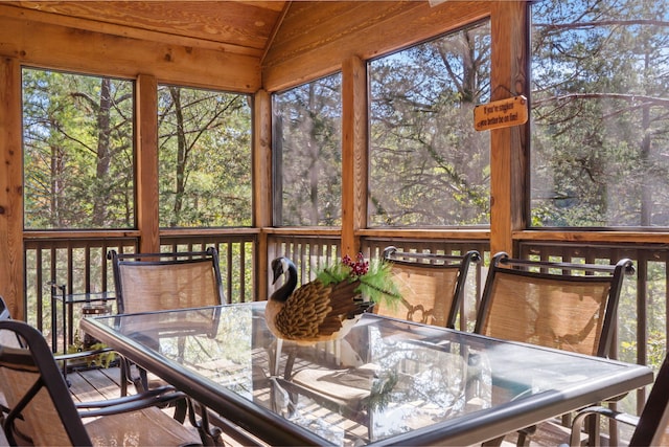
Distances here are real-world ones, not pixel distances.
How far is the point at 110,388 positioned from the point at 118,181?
63.8 inches

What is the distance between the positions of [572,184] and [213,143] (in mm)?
3044

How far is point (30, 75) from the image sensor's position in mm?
4090

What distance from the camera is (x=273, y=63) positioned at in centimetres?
493

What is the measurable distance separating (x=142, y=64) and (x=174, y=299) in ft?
7.78

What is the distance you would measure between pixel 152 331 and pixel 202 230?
277cm

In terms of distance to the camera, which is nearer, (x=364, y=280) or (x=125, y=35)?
(x=364, y=280)

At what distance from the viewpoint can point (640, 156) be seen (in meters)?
2.53

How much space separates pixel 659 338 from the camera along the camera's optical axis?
2494 millimetres

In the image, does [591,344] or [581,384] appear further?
[591,344]

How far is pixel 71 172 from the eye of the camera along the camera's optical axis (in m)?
4.22

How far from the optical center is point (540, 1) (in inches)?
115

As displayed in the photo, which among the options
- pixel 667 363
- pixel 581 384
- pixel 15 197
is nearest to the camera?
pixel 667 363

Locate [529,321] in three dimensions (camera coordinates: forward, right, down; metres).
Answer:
(2.06, 0.71, 0.36)

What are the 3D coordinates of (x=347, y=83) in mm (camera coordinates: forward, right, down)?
(4059, 94, -1011)

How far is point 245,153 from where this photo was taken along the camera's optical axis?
16.6 feet

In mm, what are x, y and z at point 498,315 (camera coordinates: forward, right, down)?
(2170, 631, 355)

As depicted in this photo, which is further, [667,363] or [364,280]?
[364,280]

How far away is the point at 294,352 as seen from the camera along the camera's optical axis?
171 centimetres

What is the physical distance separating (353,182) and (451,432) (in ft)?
10.2

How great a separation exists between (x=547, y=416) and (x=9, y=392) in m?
1.11

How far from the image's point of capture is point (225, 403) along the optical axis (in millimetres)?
1218

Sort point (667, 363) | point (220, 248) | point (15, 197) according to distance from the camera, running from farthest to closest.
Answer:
point (220, 248)
point (15, 197)
point (667, 363)
